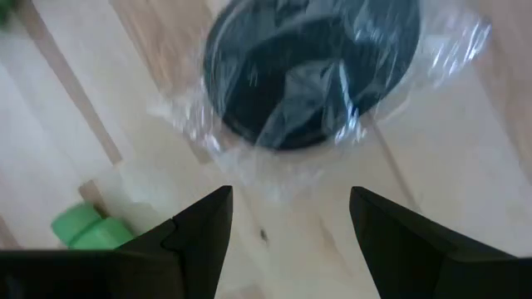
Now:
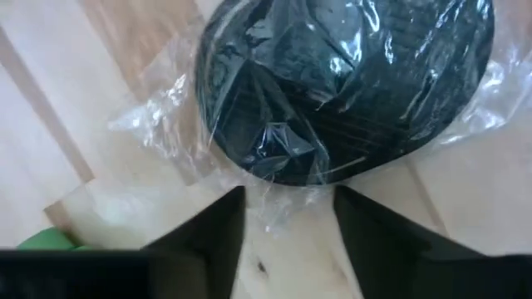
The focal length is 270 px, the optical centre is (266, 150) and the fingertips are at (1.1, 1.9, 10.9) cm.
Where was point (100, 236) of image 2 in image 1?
[125, 209]
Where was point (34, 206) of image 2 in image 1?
[70, 184]
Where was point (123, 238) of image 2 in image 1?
[144, 212]
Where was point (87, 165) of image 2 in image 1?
[117, 149]
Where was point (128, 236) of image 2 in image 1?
[148, 210]
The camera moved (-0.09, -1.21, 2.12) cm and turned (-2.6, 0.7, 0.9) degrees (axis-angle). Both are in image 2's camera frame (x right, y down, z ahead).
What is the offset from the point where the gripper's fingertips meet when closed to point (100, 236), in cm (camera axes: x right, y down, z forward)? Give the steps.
In image 1: (125, 209)
Lens distortion: small
With the camera's turn undone = (125, 209) rotated by (2.6, -0.7, -0.9) degrees = (123, 199)
Disparity in y = 199 − 236 = -37 px
Pixels from centre = 199 − 150 = 49 px
Depth = (focal length × move down − pixels from centre × move ahead) ÷ disparity = (270 × (-1.21) − 49 × 2.12) ÷ (-37) = (-326.7 − 103.88) ÷ (-37) = -430.58 ÷ (-37) = 11.6 cm
Right of the camera = (x − centre x) × depth ÷ focal length = (100 − 266) × 11.6 ÷ 270 = -7.1 cm
Down from the camera = (y − centre y) × depth ÷ focal length = (236 − 150) × 11.6 ÷ 270 = 3.7 cm
From the fingertips = (right, down, depth) − fingertips = (-7.1, 3.7, 11.6) − (1.1, 1.9, 10.9) = (-8.2, 1.8, 0.7) cm
Between the fingers? no
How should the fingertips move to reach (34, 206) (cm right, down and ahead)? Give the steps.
In image 1: (70, 184)
Lens distortion: small
With the camera's turn undone = (70, 184) rotated by (2.6, -0.7, -0.9) degrees = (66, 175)
Disparity in x = 66 − 34 = 32 px
Pixels from centre = 66 − 266 = -200 px
Depth = (focal length × move right − pixels from centre × move ahead) ÷ disparity = (270 × (-0.09) − (-200) × 2.12) ÷ 32 = (-24.3 − (-424)) ÷ 32 = 399.7 ÷ 32 = 12.5 cm
Right of the camera ≈ -10.9 cm
Down from the camera ≈ 2.6 cm
From the fingertips = (right, down, depth) − fingertips = (-10.9, 2.6, 12.5) − (1.1, 1.9, 10.9) = (-12.0, 0.7, 1.6) cm
Between the fingers? no
